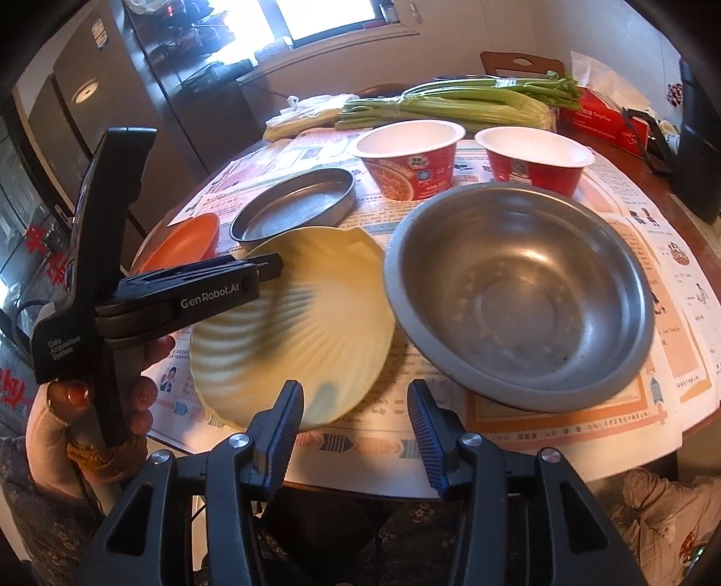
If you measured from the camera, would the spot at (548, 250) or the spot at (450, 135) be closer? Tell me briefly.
Going with the spot at (548, 250).

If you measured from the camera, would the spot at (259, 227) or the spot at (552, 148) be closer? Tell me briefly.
Going with the spot at (552, 148).

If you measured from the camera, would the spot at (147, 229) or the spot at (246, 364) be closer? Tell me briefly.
Going with the spot at (246, 364).

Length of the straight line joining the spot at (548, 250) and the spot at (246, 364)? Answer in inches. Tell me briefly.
~8.1 inches

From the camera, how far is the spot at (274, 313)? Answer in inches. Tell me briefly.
That's 7.3 inches.

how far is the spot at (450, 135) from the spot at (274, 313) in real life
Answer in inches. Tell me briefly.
Best guess: 8.8 inches.

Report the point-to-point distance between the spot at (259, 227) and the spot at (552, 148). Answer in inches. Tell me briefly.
Straight line: 12.5 inches.

